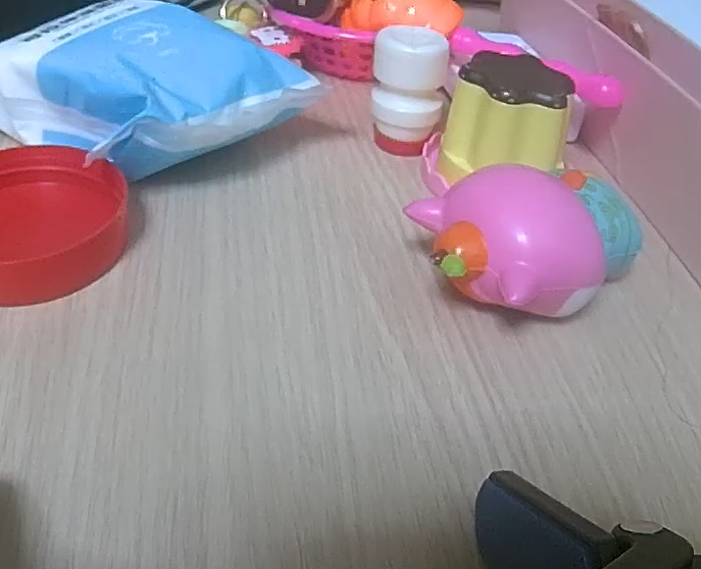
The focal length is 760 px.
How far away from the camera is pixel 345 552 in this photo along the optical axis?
150 millimetres

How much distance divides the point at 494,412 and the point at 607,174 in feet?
0.46

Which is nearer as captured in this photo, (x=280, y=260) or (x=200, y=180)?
(x=280, y=260)

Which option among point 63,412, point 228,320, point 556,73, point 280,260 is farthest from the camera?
point 556,73

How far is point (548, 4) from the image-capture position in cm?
31.6

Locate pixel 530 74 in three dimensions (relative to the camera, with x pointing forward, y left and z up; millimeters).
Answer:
(246, -61, 69)

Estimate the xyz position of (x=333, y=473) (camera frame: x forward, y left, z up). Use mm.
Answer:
(166, 3, -41)

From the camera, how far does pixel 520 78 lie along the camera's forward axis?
0.24 meters

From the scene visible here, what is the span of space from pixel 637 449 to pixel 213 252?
0.13 metres

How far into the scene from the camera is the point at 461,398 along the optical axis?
0.618ft

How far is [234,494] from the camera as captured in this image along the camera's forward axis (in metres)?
0.16

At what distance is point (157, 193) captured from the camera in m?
0.24

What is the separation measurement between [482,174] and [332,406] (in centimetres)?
7.5

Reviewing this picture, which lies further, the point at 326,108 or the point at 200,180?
the point at 326,108

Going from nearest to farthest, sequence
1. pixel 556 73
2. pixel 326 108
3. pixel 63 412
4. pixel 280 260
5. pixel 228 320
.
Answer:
pixel 63 412
pixel 228 320
pixel 280 260
pixel 556 73
pixel 326 108

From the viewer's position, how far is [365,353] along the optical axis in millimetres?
197

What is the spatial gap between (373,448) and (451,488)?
0.02 meters

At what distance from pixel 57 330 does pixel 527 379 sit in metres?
0.12

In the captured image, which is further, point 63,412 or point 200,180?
point 200,180

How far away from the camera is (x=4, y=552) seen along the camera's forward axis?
0.452 feet

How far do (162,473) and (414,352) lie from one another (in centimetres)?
7.4

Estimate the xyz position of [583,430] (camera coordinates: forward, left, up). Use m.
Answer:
(0.184, -0.059, -0.036)

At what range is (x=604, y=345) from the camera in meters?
0.21
